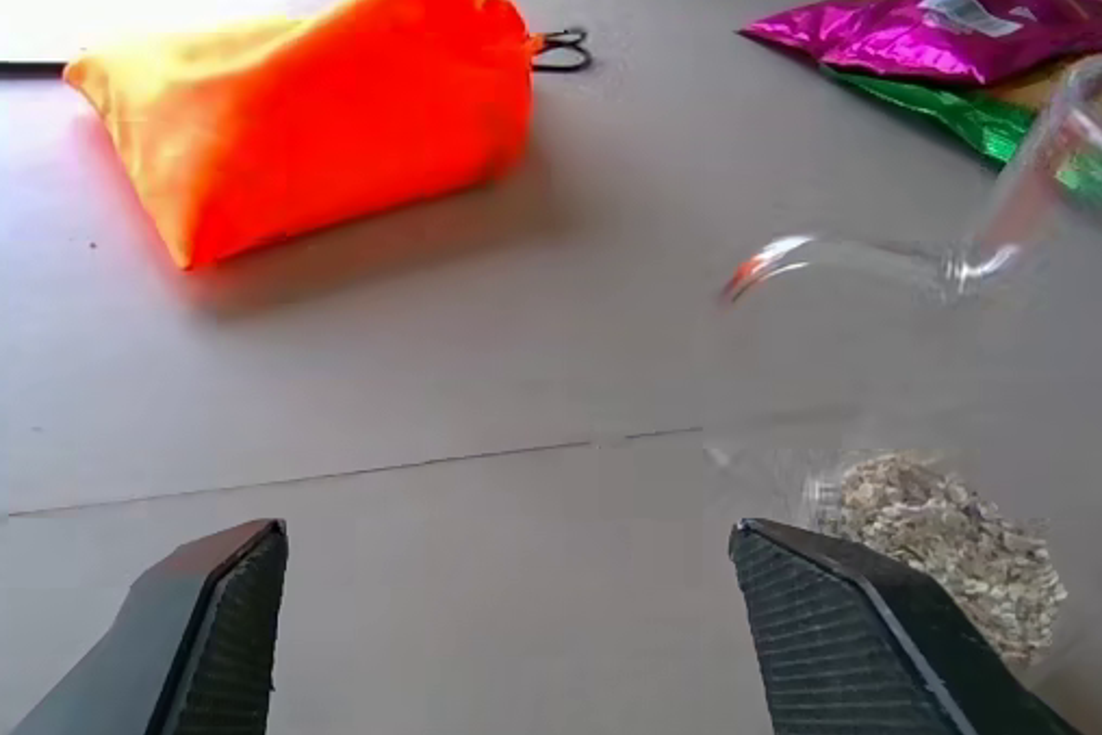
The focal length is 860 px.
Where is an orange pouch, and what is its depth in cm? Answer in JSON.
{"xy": [267, 131], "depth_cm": 28.1}
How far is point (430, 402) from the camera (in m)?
0.257
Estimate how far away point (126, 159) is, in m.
0.291
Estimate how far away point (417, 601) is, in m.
0.211
